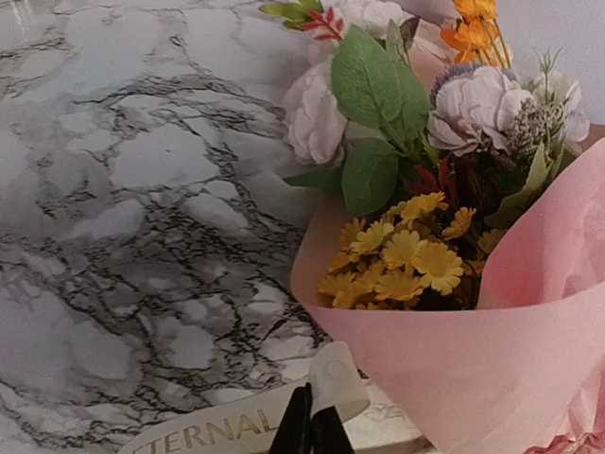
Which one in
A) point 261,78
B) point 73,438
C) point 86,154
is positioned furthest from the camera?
point 261,78

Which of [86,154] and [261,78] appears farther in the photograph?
[261,78]

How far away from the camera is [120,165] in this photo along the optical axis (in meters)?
0.15

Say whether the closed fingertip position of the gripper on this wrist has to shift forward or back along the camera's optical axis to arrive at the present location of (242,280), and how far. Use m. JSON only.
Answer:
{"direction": "forward", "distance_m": 0.060}

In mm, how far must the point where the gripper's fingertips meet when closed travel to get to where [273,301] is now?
68

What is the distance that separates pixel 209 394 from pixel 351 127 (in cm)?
14.7

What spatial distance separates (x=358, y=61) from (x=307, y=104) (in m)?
0.03

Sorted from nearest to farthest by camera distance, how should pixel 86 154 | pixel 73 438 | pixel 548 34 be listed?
pixel 73 438 → pixel 86 154 → pixel 548 34

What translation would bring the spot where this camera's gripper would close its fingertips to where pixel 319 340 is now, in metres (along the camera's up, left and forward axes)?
(-0.001, -0.005, 0.064)

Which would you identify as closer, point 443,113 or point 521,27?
point 443,113

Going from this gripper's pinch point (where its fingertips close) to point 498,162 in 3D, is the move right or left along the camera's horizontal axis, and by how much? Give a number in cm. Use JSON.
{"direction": "right", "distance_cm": 9.1}

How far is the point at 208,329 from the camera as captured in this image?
0.462 ft

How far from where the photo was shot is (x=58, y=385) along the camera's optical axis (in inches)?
4.21

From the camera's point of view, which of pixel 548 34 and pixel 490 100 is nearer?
pixel 490 100

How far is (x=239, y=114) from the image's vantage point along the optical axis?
0.18m

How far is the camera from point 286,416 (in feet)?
0.24

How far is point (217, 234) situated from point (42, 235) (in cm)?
9.5

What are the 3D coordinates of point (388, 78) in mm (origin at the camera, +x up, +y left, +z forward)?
(77, -41, 144)

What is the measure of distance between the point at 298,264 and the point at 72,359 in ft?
0.41

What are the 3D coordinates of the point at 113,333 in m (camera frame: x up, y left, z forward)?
(-0.046, 0.090, 0.125)

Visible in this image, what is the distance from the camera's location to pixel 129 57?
163mm

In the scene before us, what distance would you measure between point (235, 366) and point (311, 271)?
0.06m

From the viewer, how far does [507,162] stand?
0.13 m

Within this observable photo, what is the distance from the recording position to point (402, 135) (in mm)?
150

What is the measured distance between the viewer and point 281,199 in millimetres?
171

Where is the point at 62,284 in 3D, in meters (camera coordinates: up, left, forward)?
(-0.024, 0.118, 0.121)

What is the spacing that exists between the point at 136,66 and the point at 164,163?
0.08 meters
